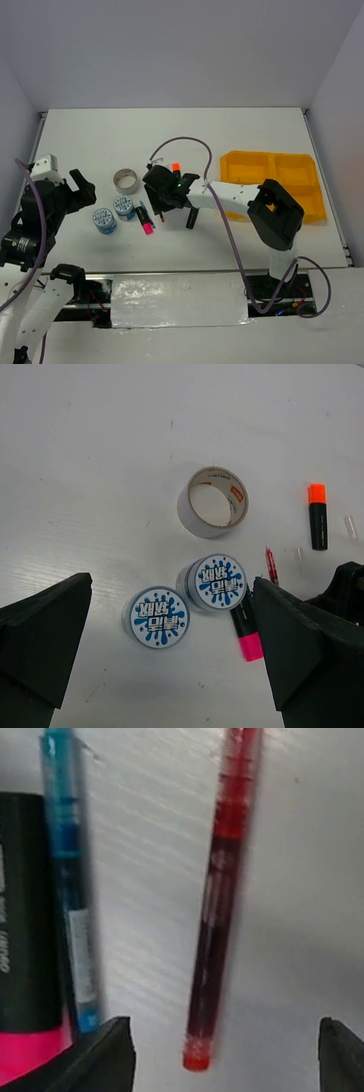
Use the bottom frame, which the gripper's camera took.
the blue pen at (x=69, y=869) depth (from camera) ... 18.4 cm
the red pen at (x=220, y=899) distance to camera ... 17.9 cm
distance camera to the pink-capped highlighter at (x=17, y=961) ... 18.7 cm
